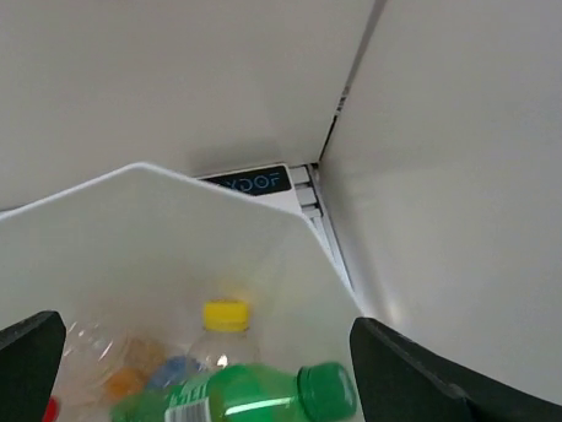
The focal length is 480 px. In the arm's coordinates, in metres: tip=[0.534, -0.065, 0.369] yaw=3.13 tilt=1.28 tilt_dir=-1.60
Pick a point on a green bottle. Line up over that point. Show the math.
Green bottle: at (230, 421)
Going straight down, the gripper lands at: (204, 391)
Error right in the image ≈ 0.013 m
Error up in the image ≈ -0.017 m
Image right, in the arm's axes = (cos(yaw), sin(yaw)) = (cos(3.13), sin(3.13)) = (-1.000, 0.012)
Image up, in the arm's axes = (-sin(yaw), cos(yaw)) = (-0.012, -1.000)
Move = error right · image right + error up · image up = 0.013 · (-1.000, 0.012) + (-0.017) · (-0.012, -1.000) = (-0.013, 0.017) m
Goal = tip + move = (0.534, -0.065) + (-0.013, 0.017) = (0.521, -0.048) m
Distance to move = √((-0.013)² + 0.017²) = 0.021 m
Lined up to begin with (within 0.02 m)? 0.021 ≥ 0.02, so no
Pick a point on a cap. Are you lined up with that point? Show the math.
Cap: at (328, 393)
Going straight down, the gripper lands at: (204, 391)
Error right in the image ≈ 0.062 m
Error up in the image ≈ -0.004 m
Image right, in the arm's axes = (cos(yaw), sin(yaw)) = (cos(3.13), sin(3.13)) = (-1.000, 0.012)
Image up, in the arm's axes = (-sin(yaw), cos(yaw)) = (-0.012, -1.000)
Move = error right · image right + error up · image up = 0.062 · (-1.000, 0.012) + (-0.004) · (-0.012, -1.000) = (-0.062, 0.005) m
Goal = tip + move = (0.534, -0.065) + (-0.062, 0.005) = (0.472, -0.060) m
Distance to move = √((-0.062)² + 0.005²) = 0.062 m
Lined up (within 0.02 m)? 0.062 ≥ 0.02, so no
